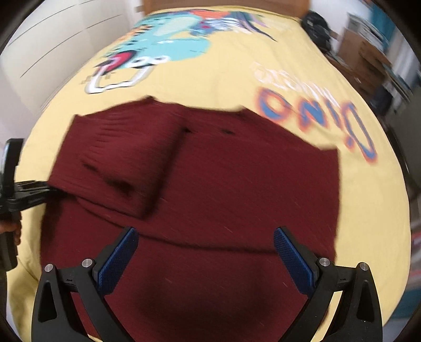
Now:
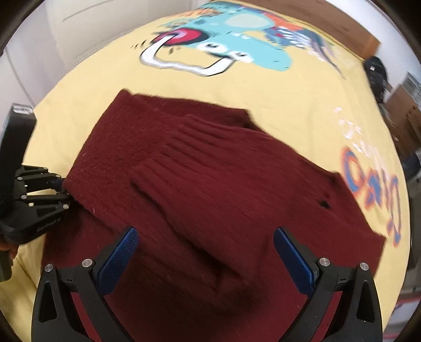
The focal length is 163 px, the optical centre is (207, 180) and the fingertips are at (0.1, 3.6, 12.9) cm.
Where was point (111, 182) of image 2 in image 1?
[72, 168]
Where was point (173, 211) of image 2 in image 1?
[102, 167]
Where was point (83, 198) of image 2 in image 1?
[57, 183]
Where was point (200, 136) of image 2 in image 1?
[114, 121]
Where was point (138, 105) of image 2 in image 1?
[83, 120]
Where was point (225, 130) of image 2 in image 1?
[131, 112]
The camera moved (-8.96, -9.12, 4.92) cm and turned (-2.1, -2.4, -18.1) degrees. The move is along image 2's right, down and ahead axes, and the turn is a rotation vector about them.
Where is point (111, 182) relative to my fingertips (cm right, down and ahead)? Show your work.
In image 1: (72, 168)
Lens distortion: too large to triangulate
Estimated depth ≈ 13.2 cm
Right of the camera ≈ -8.9 cm
Down from the camera ≈ 0.3 cm
From the fingertips = (right, down, depth) − fingertips = (-8.9, 0.3, 13.2) − (0.1, 3.6, 12.9) = (-9.0, -3.3, 0.3) cm
Between the fingers? no
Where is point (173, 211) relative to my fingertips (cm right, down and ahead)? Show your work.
In image 1: (102, 167)
Lens distortion: too large to triangulate
Estimated depth ≈ 12.6 cm
Right of the camera = (x − centre x) × depth / focal length = (173 − 207) × 12.6 / 163 = -2.6 cm
Down from the camera = (y − centre y) × depth / focal length = (211 − 180) × 12.6 / 163 = 2.4 cm
From the fingertips = (right, down, depth) − fingertips = (-2.6, 2.4, 12.6) − (0.1, 3.6, 12.9) = (-2.7, -1.2, -0.3) cm
Between the fingers? maybe
